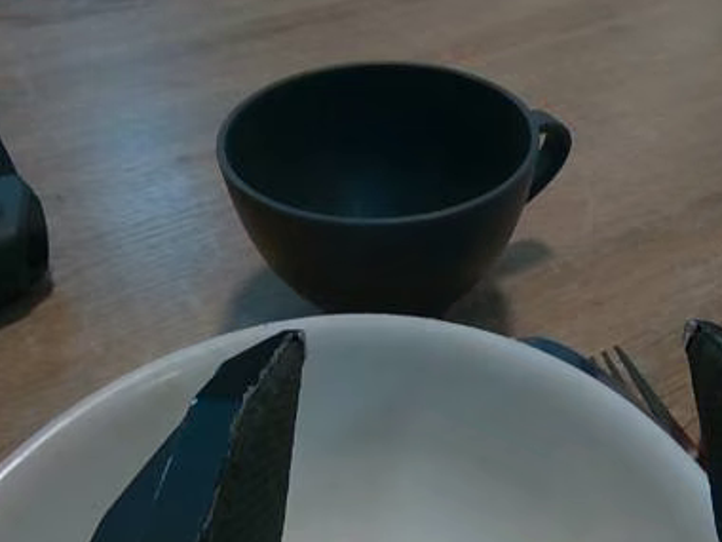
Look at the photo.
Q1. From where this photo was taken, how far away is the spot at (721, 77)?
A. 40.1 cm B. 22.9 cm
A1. A

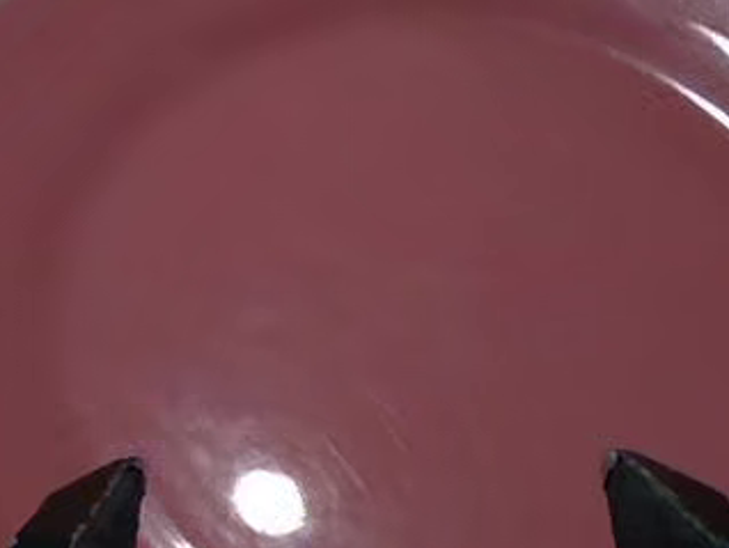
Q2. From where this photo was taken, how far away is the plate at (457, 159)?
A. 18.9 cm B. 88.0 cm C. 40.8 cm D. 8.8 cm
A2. A

